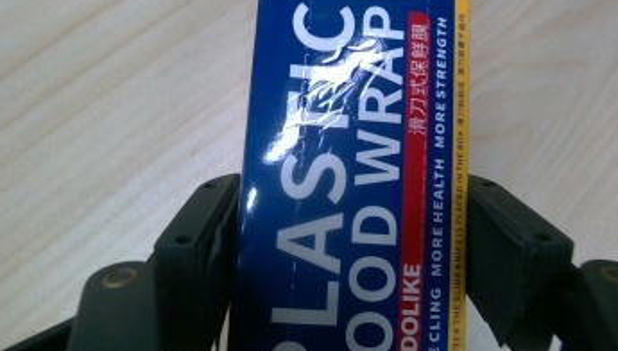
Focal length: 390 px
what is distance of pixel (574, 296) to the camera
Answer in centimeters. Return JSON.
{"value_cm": 6.6}
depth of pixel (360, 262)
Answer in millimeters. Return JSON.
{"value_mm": 79}
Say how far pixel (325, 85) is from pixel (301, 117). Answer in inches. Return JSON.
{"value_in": 0.4}
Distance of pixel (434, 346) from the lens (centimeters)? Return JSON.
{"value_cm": 7.7}
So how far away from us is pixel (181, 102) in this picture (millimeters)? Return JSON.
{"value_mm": 135}
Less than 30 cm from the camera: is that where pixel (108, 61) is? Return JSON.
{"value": true}
